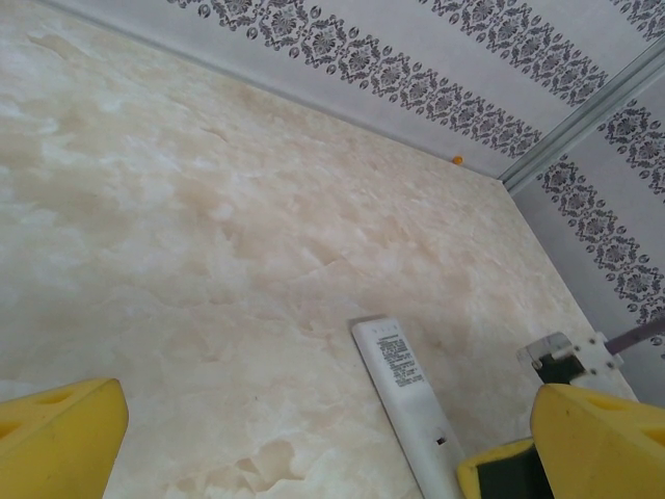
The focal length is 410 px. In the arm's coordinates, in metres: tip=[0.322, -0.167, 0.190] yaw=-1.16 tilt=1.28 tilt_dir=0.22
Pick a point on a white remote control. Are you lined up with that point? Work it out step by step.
White remote control: at (430, 446)
Spot straight below the gripper: below the picture
Gap right in the picture ≈ 0.189 m
Gap up in the picture ≈ 0.068 m
Picture right, in the arm's axes = (cos(yaw), sin(yaw)) = (cos(-1.16), sin(-1.16)) = (0.399, -0.917)
Picture up, in the arm's axes = (-sin(yaw), cos(yaw)) = (0.917, 0.399)
Move = gap right × picture right + gap up × picture up = 0.189 × (0.399, -0.917) + 0.068 × (0.917, 0.399) = (0.138, -0.146) m
Target = tip + move = (0.322, -0.167) + (0.138, -0.146) = (0.460, -0.313) m
Length of the move = √(0.138² + (-0.146)²) = 0.201 m
Lined up (within 0.02 m)? 0.201 ≥ 0.02, so no
